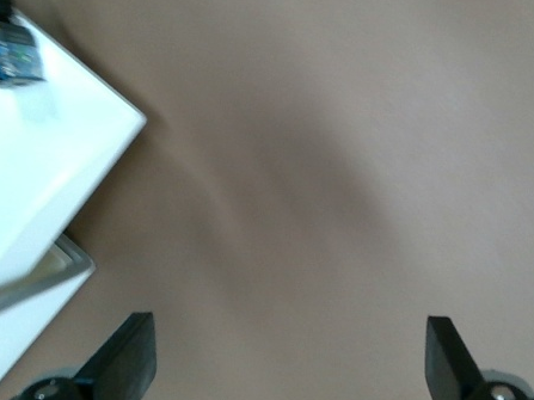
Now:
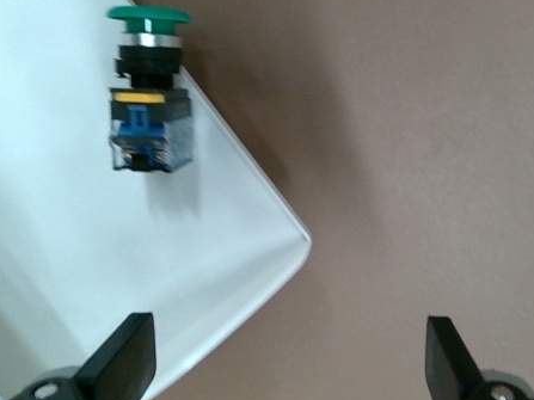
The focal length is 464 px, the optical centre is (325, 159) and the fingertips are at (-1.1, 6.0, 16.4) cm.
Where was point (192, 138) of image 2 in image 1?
[39, 63]
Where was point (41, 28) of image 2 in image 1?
out of view
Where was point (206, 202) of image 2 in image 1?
[62, 109]
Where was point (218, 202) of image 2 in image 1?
[71, 107]
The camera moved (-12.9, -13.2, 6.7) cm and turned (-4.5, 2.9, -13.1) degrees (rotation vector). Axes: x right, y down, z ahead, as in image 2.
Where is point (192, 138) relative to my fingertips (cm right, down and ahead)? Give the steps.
Match in image 1: (39, 63)
Lens distortion: small
Corrected for the turn = (39, 63) rotated by (4.5, -2.9, 13.1) degrees = (33, -49)
Disparity in y = -49 - 138 = -187 px
Pixels from centre = -49 - 159 = -208 px
Depth = (focal length * move down - pixels from centre * move ahead) / disparity = (464 * (-13.2) - (-208) * 6.7) / (-187) = (-6124.8 - (-1393.6)) / (-187) = -4731.2 / (-187) = 25.3 cm
Right of the camera = (x - centre x) * depth / focal length = (192 - 325) * 25.3 / 464 = -7.3 cm
Down from the camera = (y - centre y) * depth / focal length = (138 - 159) * 25.3 / 464 = -1.1 cm
From the fingertips = (right, down, depth) - fingertips = (-7.3, -1.1, 25.3) - (-1.1, 6.0, 16.4) = (-6.2, -7.1, 8.9) cm
Would closing now pinch that exact spot? no
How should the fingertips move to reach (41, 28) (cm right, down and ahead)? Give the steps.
Match in image 1: out of view, so can't triangulate
Depth by eye ~ 27.0 cm
Right of the camera ~ -16.8 cm
Down from the camera ~ -7.8 cm
From the fingertips = (right, down, depth) - fingertips = (-16.8, -7.8, 27.0) - (-1.1, 6.0, 16.4) = (-15.7, -13.8, 10.6) cm
Would closing now pinch that exact spot? no
